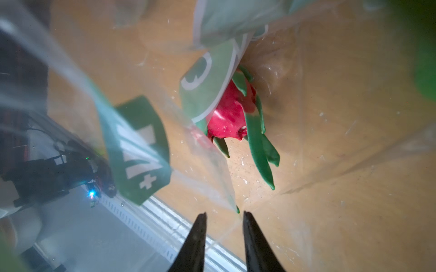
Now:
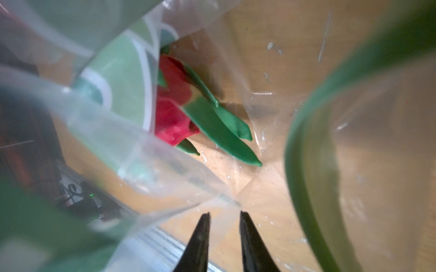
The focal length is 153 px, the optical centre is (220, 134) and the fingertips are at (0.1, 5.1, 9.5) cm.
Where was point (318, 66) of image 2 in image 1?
[345, 138]
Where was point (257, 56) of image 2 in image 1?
[311, 116]
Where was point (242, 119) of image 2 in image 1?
[277, 149]
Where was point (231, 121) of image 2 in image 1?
[267, 148]
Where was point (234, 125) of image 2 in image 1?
[268, 151]
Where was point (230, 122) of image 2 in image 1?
[267, 148]
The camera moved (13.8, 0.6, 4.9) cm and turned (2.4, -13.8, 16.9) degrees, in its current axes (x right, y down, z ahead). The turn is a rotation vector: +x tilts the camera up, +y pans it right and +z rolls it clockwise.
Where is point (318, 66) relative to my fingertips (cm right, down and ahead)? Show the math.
Same point in image 1: (345, 138)
Lens distortion: small
Without the rotation = (345, 138) rotated by (-2.4, 13.8, -16.9) degrees = (417, 93)
Disparity in x = 417 - 318 = 99 px
Pixels from centre = 417 - 220 = 197 px
Depth = (focal length · move right - pixels from centre · move ahead) / disparity = (153 · 13.8 - 197 · 4.9) / 99 = (2111.4 - 965.3) / 99 = 1146.1 / 99 = 11.6 cm
Right of the camera ≈ 7.5 cm
Down from the camera ≈ -4.8 cm
Offset = (right, down, depth) - fingertips = (7.5, -4.8, 11.6) - (0.1, 5.1, 9.5) = (7.4, -9.9, 2.1) cm
Is that point where the fingertips would close? no
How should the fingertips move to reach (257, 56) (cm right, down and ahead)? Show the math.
Same point in image 1: (311, 116)
Lens distortion: small
Without the rotation = (311, 116) rotated by (-2.4, 13.8, -16.9) degrees = (358, 83)
Disparity in x = 358 - 257 = 101 px
Pixels from centre = 358 - 220 = 138 px
Depth = (focal length · move right - pixels from centre · move ahead) / disparity = (153 · 13.8 - 138 · 4.9) / 101 = (2111.4 - 676.2) / 101 = 1435.2 / 101 = 14.2 cm
Right of the camera ≈ 3.4 cm
Down from the camera ≈ -6.8 cm
Offset = (right, down, depth) - fingertips = (3.4, -6.8, 14.2) - (0.1, 5.1, 9.5) = (3.3, -11.9, 4.7) cm
Is that point where the fingertips would close? no
